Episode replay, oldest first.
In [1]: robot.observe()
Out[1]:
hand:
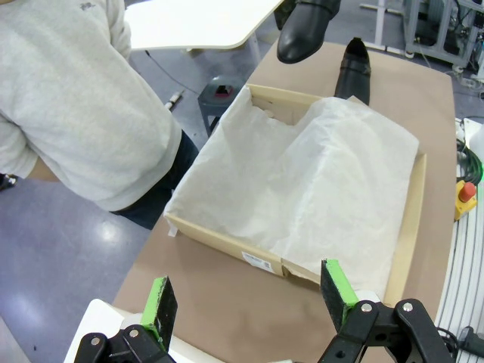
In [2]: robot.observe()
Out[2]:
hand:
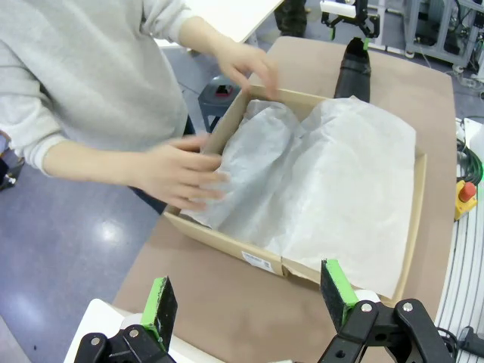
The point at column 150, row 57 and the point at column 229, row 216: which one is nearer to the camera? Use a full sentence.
In this photo, of the point at column 150, row 57 and the point at column 229, row 216, the one closer to the camera is the point at column 229, row 216.
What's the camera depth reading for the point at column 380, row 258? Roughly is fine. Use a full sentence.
The distance between the lens and the point at column 380, row 258 is 41 centimetres.
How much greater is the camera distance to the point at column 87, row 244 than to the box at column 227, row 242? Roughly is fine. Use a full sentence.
The point at column 87, row 244 is more remote from the camera than the box at column 227, row 242 by 131 centimetres.
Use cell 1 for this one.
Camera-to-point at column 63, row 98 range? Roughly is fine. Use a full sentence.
Relative to the camera, the point at column 63, row 98 sits at a depth of 43 centimetres.
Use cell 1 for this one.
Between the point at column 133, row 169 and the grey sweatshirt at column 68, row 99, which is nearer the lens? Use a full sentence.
Of the two, the grey sweatshirt at column 68, row 99 and the point at column 133, row 169, the one nearest the camera is the grey sweatshirt at column 68, row 99.
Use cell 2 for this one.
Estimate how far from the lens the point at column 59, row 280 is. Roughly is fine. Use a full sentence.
The estimated depth of the point at column 59, row 280 from the camera is 162 centimetres.
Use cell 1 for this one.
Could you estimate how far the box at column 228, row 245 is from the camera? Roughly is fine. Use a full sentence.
The camera is separated from the box at column 228, row 245 by 42 centimetres.
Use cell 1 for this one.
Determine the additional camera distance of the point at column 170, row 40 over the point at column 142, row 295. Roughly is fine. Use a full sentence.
The point at column 170, row 40 is more remote from the camera than the point at column 142, row 295 by 47 centimetres.
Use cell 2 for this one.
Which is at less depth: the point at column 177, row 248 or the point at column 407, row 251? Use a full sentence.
Of the point at column 177, row 248 and the point at column 407, row 251, nearest the camera position is the point at column 407, row 251.
